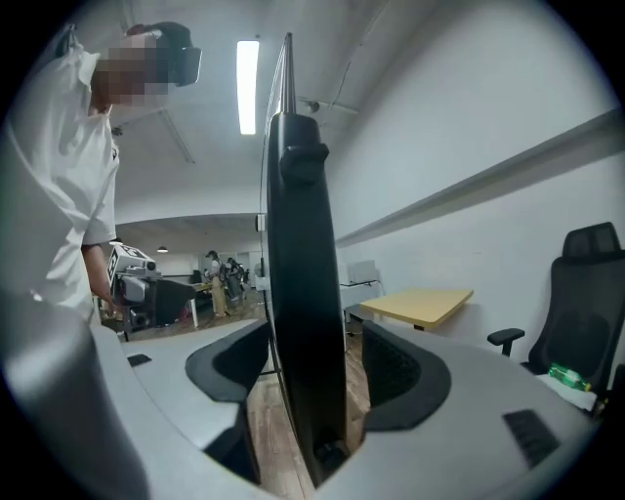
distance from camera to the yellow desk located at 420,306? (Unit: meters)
~0.688 meters
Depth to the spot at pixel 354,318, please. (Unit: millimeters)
~2146 millimeters
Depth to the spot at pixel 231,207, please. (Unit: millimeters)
~2555 millimeters
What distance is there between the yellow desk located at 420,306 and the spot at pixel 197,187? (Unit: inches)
~143.7 inches
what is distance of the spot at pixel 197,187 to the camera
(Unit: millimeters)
~2341 millimeters
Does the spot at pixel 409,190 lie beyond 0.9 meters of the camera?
Yes
